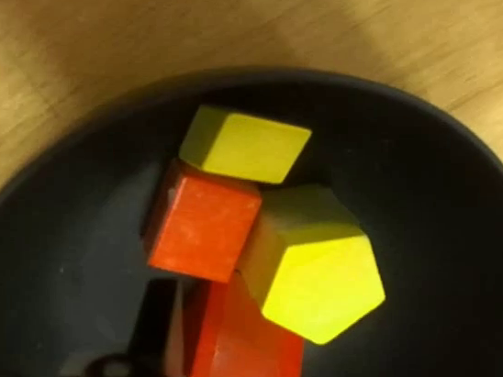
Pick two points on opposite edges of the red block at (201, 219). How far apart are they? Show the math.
Actual size ≈ 3.2 cm
Edges: (185, 274), (215, 176)
Apparent size = √((215 - 185)² + (274 - 176)²) = 102 px
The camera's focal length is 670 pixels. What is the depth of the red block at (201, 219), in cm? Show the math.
Depth = focal length · actual size / apparent size = 670 · 3.2 / 102 = 21.0 cm
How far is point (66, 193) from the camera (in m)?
0.198
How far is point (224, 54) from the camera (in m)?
0.207
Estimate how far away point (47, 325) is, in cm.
22.3
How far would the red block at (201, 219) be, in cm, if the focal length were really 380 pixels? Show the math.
Depth = focal length · actual size / apparent size = 380 · 3.2 / 102 = 11.9 cm
